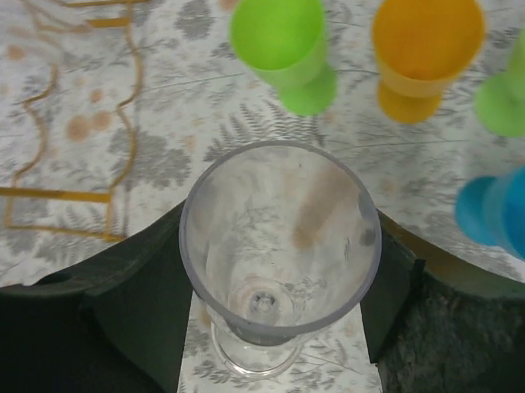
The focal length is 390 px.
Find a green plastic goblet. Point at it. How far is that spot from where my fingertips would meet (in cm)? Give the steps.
Where the fingertips would meet: pixel (276, 208), depth ≈ 14.9 cm
Green plastic goblet: pixel (277, 24), depth ≈ 37.7 cm
Ahead = object depth - fingertip depth = 37.7 - 14.9 = 22.8 cm
Right of the fingertips ≈ 0.1 cm
Down from the fingertips ≈ -15.1 cm
Total distance = √(ahead² + right² + down²) = √(22.8² + 0.1² + (-15.1)²) = 27.3 cm
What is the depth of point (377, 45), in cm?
31.7
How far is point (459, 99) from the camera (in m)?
0.441
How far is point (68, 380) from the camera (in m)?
0.062
